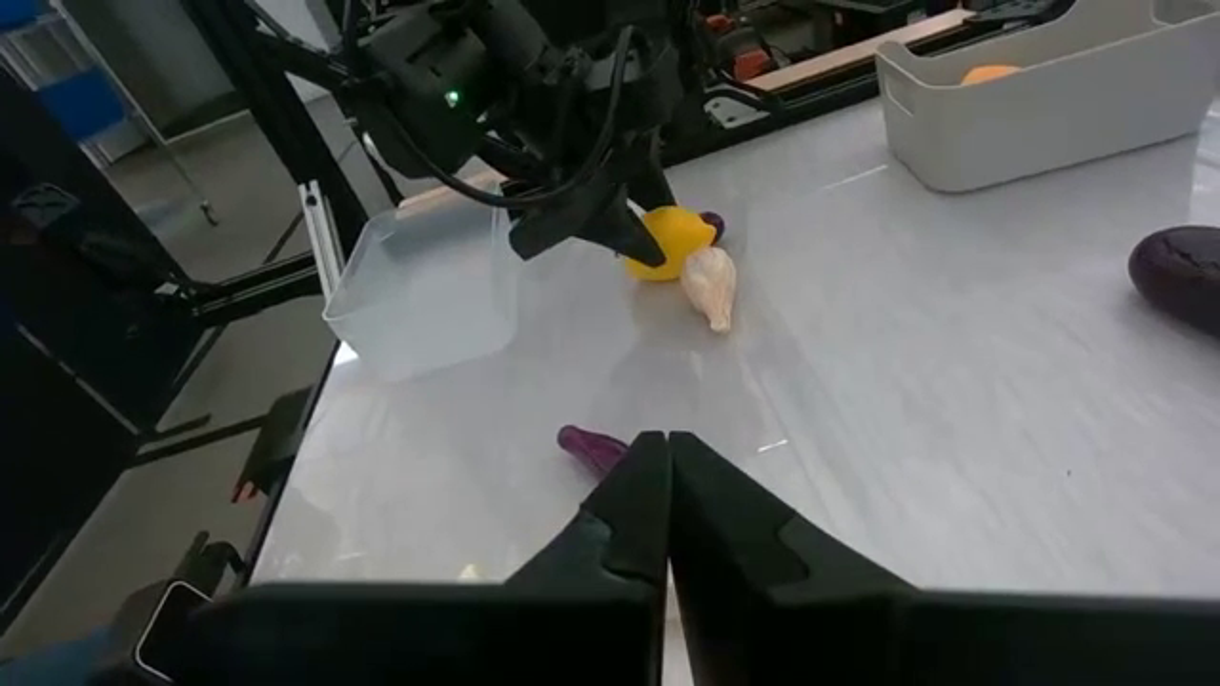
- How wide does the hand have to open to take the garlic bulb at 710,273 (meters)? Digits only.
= 0.032
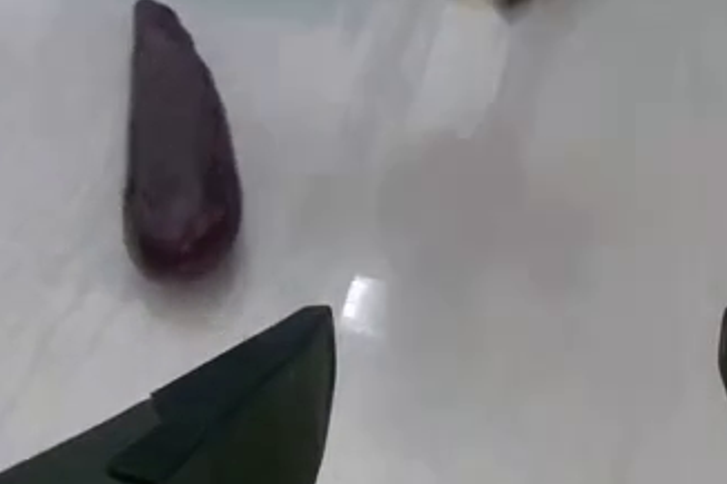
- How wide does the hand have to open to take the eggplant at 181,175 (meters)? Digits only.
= 0.036
